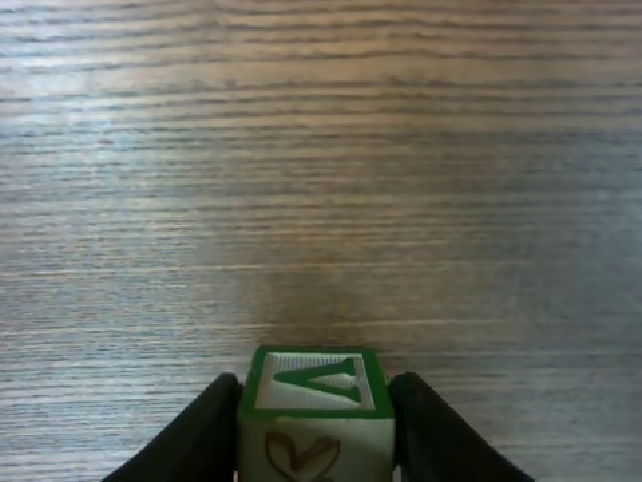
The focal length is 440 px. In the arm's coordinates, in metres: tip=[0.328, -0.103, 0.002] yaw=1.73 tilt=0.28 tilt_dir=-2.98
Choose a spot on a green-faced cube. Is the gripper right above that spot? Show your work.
Green-faced cube: pixel (317, 382)
Going straight down, the gripper lands at: (318, 396)
Gap right in the picture ≈ 0.000 m
Gap up in the picture ≈ 0.005 m
Picture right, in the arm's axes = (cos(yaw), sin(yaw)) = (cos(1.73), sin(1.73)) = (-0.159, 0.987)
Picture up, in the arm's axes = (-sin(yaw), cos(yaw)) = (-0.987, -0.159)
Move = gap right * picture right + gap up * picture up = 0.000 * (-0.159, 0.987) + 0.005 * (-0.987, -0.159) = (-0.005, -0.001) m
New position = tip + move = (0.328, -0.103) + (-0.005, -0.001) = (0.323, -0.104) m
Length of the move = sqrt((-0.005)^2 + (-0.001)^2) = 0.005 m
Lined up (within 0.02 m)? 0.005 < 0.02, so yes
